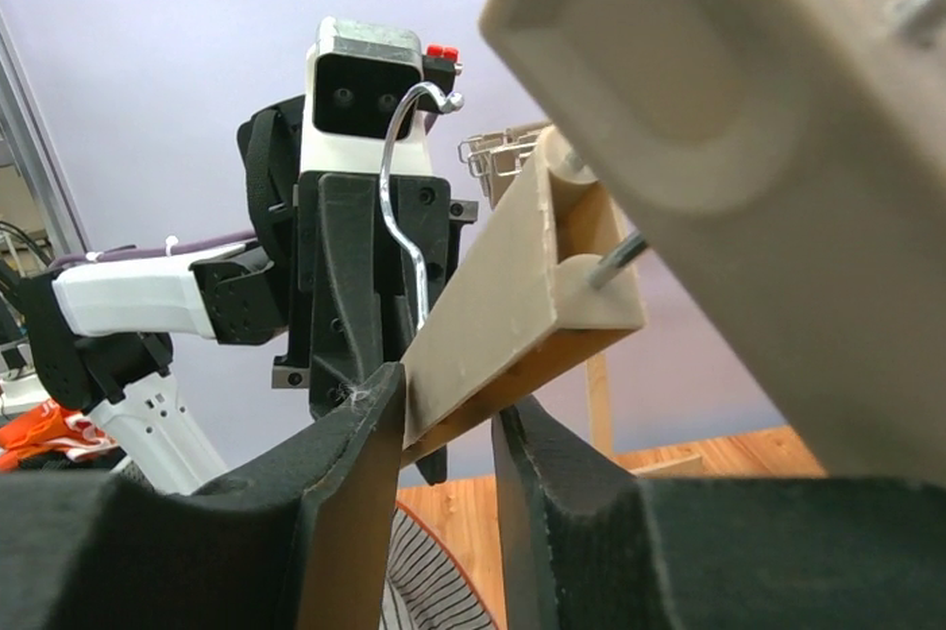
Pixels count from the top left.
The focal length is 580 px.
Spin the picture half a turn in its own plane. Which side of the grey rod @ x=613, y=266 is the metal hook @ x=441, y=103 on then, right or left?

Right

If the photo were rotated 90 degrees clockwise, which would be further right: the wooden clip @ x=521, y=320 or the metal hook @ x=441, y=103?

The metal hook

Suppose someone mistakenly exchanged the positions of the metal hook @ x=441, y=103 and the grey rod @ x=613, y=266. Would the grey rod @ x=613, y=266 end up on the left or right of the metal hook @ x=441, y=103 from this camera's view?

Left

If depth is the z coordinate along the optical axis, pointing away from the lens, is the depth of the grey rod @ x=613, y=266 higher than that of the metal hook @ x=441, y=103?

No

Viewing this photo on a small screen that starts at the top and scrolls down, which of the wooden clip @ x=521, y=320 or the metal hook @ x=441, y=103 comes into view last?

The wooden clip

